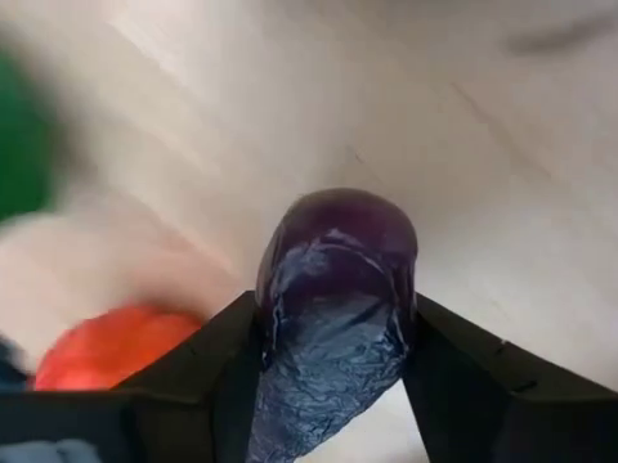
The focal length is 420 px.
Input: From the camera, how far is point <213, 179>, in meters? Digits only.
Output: 0.133
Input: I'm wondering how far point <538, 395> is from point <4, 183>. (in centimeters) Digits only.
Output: 12.9
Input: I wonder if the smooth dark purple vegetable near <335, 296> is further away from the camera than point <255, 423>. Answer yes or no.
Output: No.
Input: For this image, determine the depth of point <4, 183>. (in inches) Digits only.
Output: 4.2
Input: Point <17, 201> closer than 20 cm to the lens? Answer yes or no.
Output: Yes.
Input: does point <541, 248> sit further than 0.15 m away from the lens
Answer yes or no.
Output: No.
